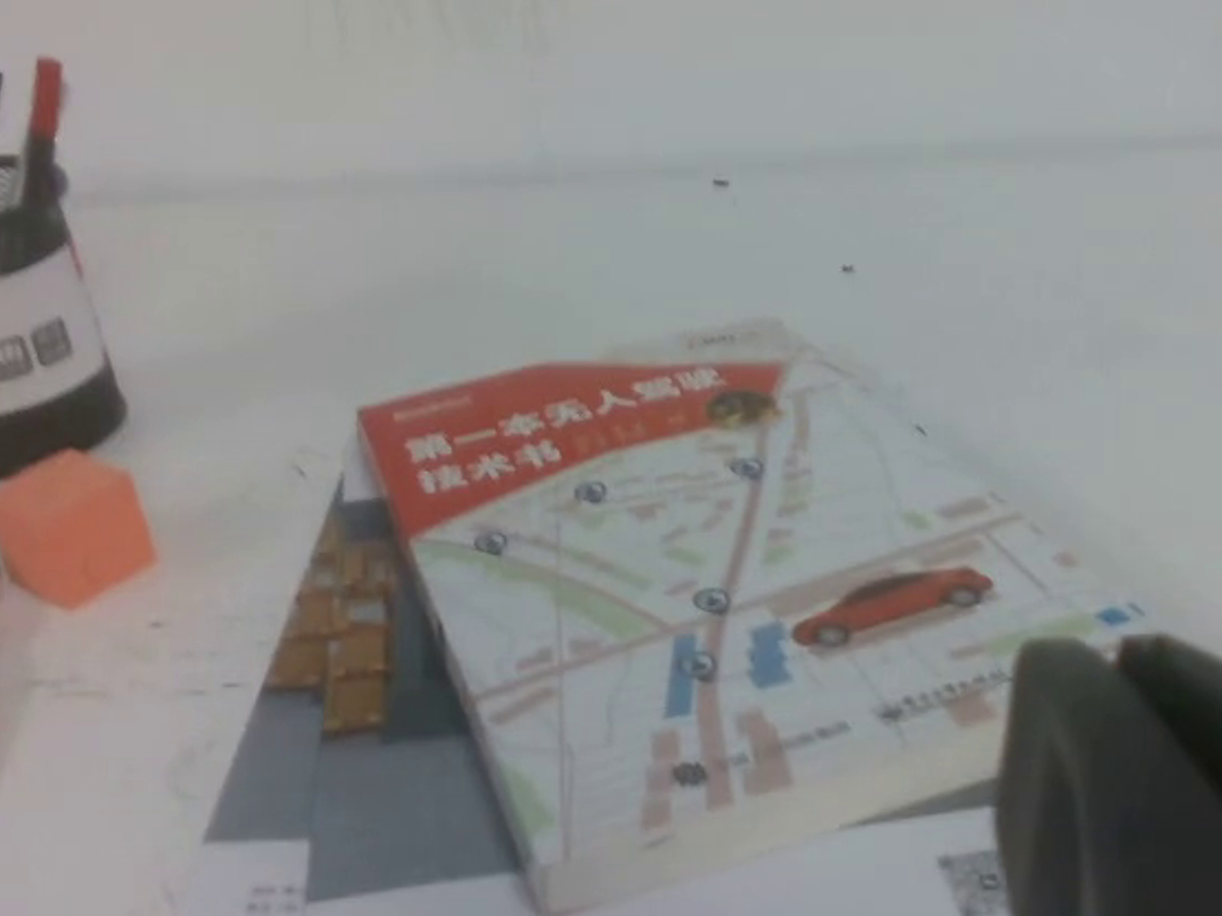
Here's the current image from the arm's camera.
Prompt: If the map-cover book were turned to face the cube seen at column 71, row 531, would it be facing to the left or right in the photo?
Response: Left

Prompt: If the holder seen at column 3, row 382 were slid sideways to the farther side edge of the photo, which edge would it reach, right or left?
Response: Right

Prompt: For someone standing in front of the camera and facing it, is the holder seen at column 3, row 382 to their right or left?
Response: Right

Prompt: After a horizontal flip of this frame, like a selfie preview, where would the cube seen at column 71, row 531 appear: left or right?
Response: Right

